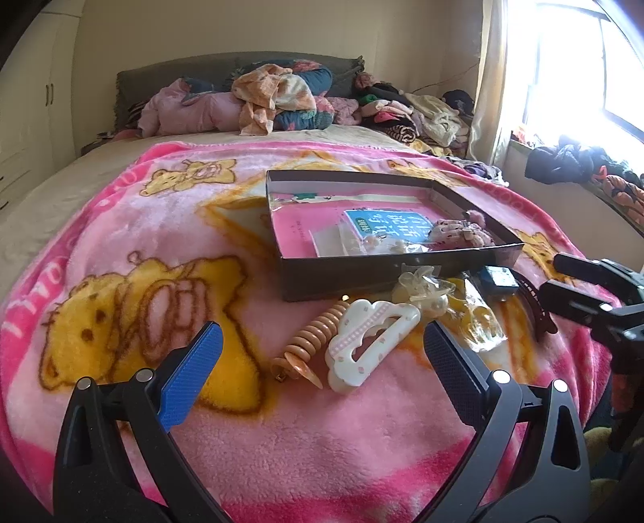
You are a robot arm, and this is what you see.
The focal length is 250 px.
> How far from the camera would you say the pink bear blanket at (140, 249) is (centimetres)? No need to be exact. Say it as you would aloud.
twenty-three centimetres
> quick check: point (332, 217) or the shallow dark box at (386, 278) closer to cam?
the shallow dark box at (386, 278)
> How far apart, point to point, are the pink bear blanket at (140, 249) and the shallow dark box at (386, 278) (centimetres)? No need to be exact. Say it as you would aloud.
twenty-six centimetres
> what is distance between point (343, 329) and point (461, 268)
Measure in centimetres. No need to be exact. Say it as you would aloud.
fifteen centimetres
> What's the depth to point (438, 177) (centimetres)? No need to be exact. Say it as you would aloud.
fifty-nine centimetres
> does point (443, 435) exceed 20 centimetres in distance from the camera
no
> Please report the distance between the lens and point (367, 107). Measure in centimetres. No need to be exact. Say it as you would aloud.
one hundred fifty-five centimetres
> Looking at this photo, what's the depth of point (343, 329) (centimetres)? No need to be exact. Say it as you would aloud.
fifteen centimetres
